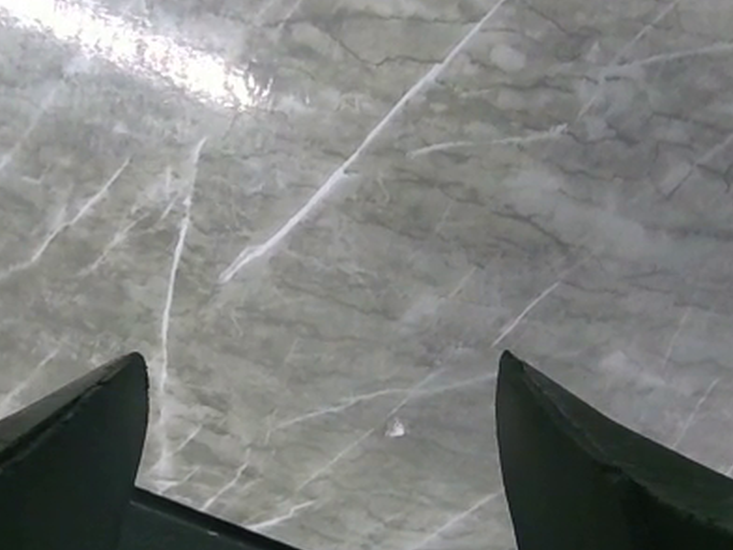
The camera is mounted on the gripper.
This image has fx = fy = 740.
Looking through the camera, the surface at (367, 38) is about 21.2 centimeters away.
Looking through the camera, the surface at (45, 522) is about 9.9 centimeters away.
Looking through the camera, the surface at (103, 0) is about 21.4 centimeters away.
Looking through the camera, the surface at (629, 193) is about 22.3 centimeters away.
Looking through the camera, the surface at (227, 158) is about 23.0 centimeters away.
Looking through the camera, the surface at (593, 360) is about 24.8 centimeters away.
